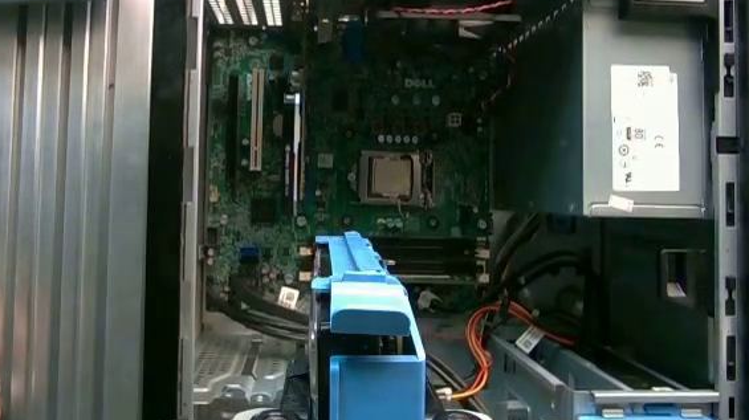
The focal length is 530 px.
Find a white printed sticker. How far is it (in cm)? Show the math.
Location: (646, 93)
Opposite edges: (644, 66), (646, 190)
Size in the image = sqrt((646 - 644)**2 + (190 - 66)**2) = 124 px
Actual size ~ 7.7 cm
Depth = focal length * actual size / size in the image = 530 * 7.7 / 124 = 32.9 cm
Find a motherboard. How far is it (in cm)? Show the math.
Location: (347, 133)
Opposite edges: (209, 159), (489, 156)
Size in the image = sqrt((489 - 209)**2 + (159 - 156)**2) = 280 px
Actual size ~ 24.2 cm
Depth = focal length * actual size / size in the image = 530 * 24.2 / 280 = 45.8 cm
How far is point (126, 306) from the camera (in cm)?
45.7
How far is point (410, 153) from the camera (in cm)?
45.2
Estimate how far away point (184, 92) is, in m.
0.298
